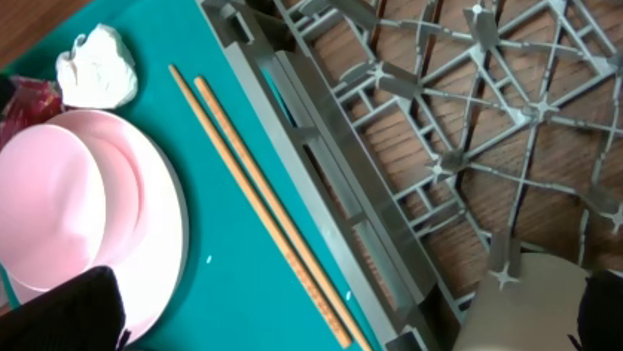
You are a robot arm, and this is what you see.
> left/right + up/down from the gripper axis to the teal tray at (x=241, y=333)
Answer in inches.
3.1 inches left, 8.5 inches down
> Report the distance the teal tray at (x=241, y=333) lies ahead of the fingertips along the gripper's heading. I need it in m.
0.181 meters
